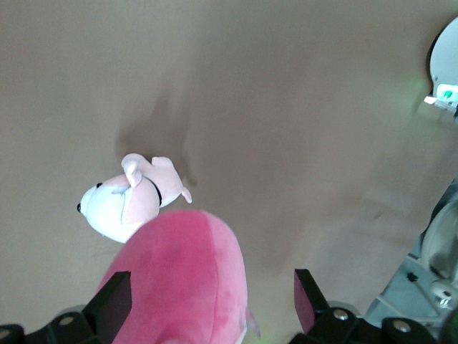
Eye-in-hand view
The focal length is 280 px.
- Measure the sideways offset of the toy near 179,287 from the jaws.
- The side-to-side move that centers the gripper on the toy near 179,287 is 26mm to the left.
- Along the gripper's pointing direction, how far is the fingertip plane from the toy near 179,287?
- The along-axis distance from the fingertips to the toy near 179,287 works out to 37mm.
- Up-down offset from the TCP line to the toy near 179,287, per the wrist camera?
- The up/down offset of the toy near 179,287 from the tool axis, in the gripper frame, is 29mm down.
